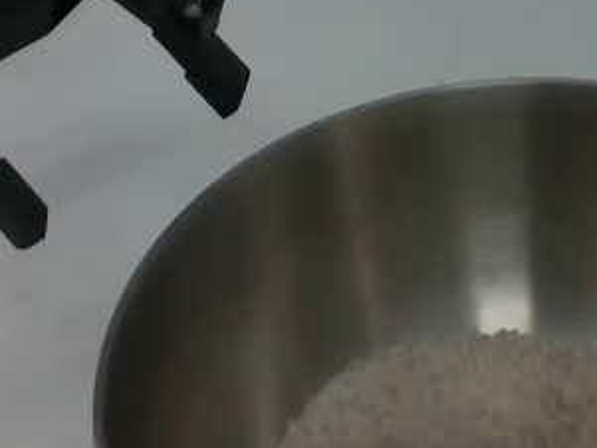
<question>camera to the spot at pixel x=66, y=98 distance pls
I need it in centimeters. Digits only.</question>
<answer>56.1</answer>
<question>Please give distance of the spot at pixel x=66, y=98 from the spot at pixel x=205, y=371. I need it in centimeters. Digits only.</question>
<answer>23.5</answer>
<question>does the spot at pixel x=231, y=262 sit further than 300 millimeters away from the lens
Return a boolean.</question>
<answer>true</answer>
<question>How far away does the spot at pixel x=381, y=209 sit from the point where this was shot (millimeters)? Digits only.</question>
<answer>405</answer>
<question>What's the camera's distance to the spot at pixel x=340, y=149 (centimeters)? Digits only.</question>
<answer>39.7</answer>
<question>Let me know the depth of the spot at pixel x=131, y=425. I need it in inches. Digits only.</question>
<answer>12.8</answer>
